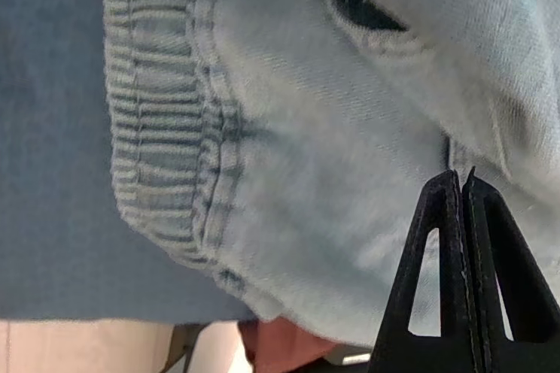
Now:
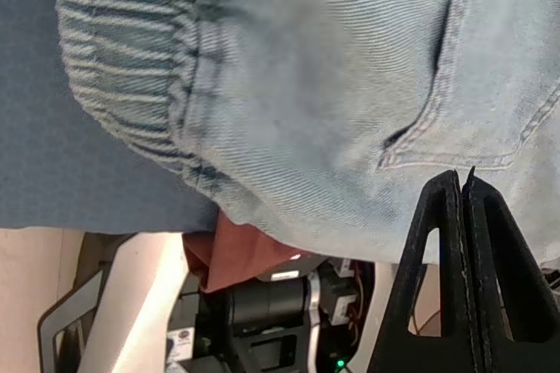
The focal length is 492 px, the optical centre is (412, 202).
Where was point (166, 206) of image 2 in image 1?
[212, 302]
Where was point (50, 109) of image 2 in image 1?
[109, 222]
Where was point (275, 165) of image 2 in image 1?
[294, 268]
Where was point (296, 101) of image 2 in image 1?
[313, 206]
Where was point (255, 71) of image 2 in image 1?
[272, 181]
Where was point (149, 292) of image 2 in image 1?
out of view
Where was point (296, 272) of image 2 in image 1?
[369, 355]
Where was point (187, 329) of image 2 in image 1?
out of view
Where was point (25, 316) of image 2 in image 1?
out of view
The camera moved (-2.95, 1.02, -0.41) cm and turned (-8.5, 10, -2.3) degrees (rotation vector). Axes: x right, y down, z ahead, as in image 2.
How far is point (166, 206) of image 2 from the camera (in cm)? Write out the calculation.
Match in image 1: (212, 302)
Lens distortion: small
Corrected for the turn = (212, 302) rotated by (8.5, -10, 2.3) degrees = (105, 223)
Disparity in x = 105 - 166 = -61 px
Pixels from centre = 105 - 412 = -307 px
Depth = (focal length · move right - pixels from centre · move ahead) / disparity = (492 · (-2.95) - (-307) · (-0.41)) / (-61) = (-1451.4 - 125.87) / (-61) = -1577.27 / (-61) = 25.9 cm
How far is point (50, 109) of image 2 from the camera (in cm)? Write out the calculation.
Match in image 1: (109, 222)
Lens distortion: small
Corrected for the turn = (109, 222) rotated by (8.5, -10, 2.3) degrees = (-27, 130)
Disparity in x = -27 - 50 = -77 px
Pixels from centre = -27 - 412 = -439 px
Depth = (focal length · move right - pixels from centre · move ahead) / disparity = (492 · (-2.95) - (-439) · (-0.41)) / (-77) = (-1451.4 - 179.99) / (-77) = -1631.39 / (-77) = 21.2 cm
